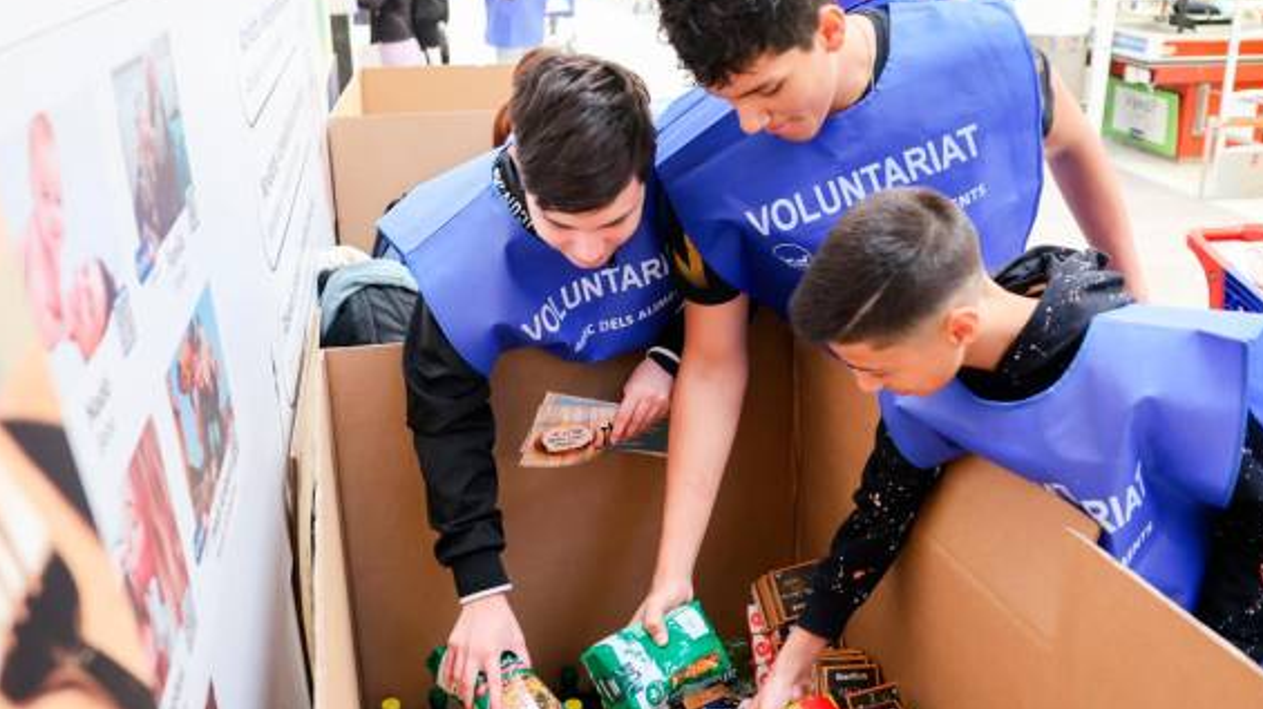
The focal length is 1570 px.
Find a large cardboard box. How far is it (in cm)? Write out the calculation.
Position in the image: (405, 135)
Edges: (336, 195), (510, 65)
Size in the image = sqrt((510 - 336)**2 + (195 - 65)**2) = 217 px
True size ~ 47.3 cm
Depth = focal length * true size / size in the image = 1570 * 47.3 / 217 = 342.2 cm
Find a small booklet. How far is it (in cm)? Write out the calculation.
Position in the image: (582, 432)
Edges: (526, 435), (667, 432)
Size in the image = sqrt((667 - 526)**2 + (435 - 432)**2) = 141 px
True size ~ 17.4 cm
Depth = focal length * true size / size in the image = 1570 * 17.4 / 141 = 193.7 cm
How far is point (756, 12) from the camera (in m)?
1.542
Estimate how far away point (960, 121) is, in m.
1.800
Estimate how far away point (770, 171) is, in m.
1.752
